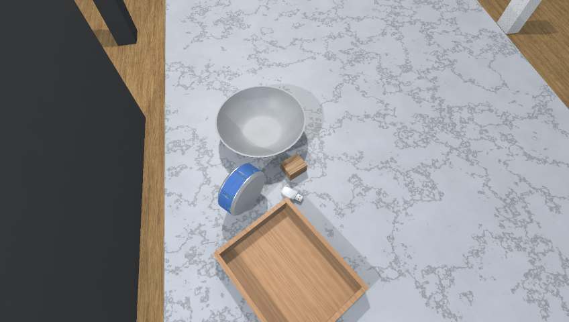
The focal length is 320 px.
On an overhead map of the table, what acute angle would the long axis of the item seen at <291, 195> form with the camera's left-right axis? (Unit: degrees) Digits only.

30

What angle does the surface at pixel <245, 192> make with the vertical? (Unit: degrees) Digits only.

1

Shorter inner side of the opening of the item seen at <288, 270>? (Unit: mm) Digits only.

132

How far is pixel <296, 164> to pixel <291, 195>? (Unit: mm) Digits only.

58

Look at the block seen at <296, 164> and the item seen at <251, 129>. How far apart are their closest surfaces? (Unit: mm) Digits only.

15

